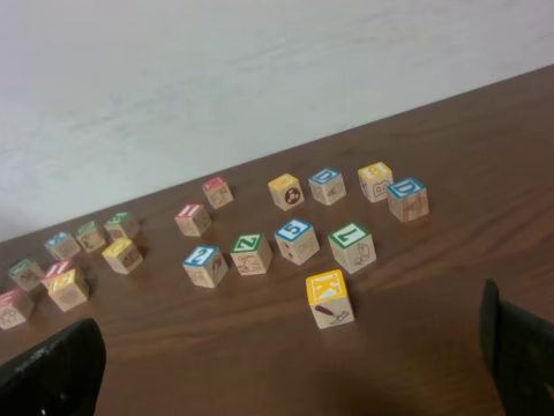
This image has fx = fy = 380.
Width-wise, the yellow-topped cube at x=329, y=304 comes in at 3.1cm.
